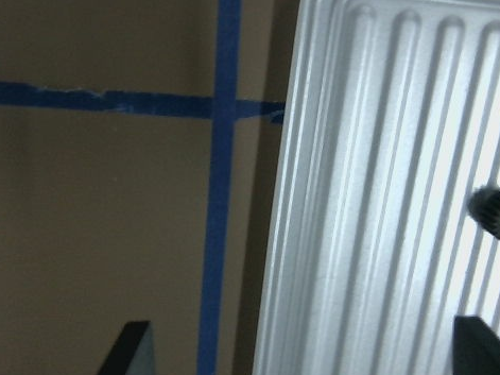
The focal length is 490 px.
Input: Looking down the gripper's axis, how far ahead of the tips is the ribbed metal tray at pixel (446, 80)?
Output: ~7.1 cm
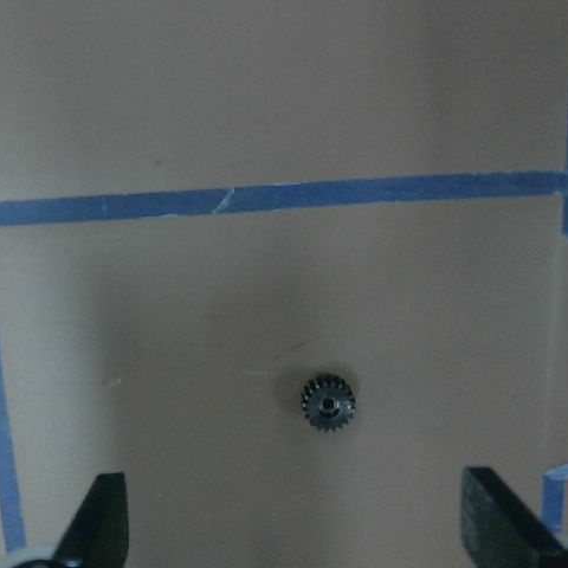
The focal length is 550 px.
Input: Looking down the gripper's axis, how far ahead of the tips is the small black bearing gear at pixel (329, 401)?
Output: ~6.9 cm
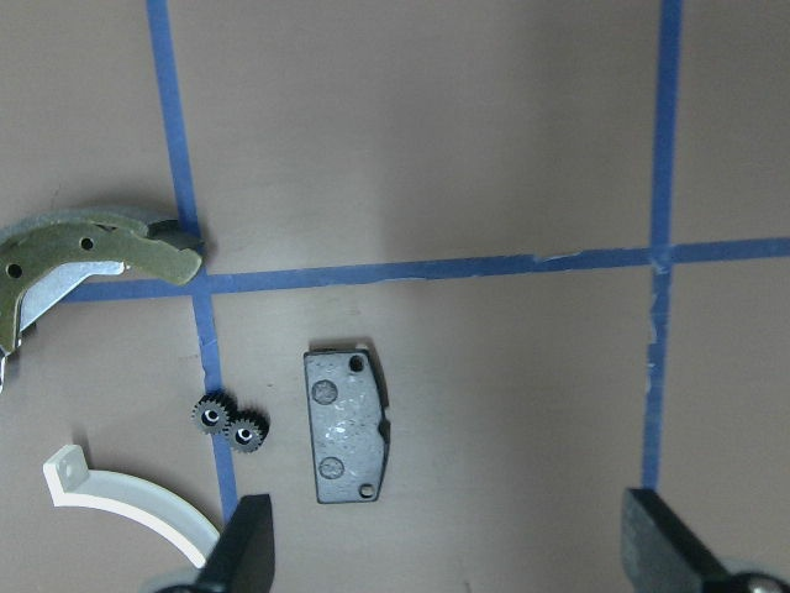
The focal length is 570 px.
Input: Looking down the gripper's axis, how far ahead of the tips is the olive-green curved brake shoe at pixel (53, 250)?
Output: ~13.1 cm
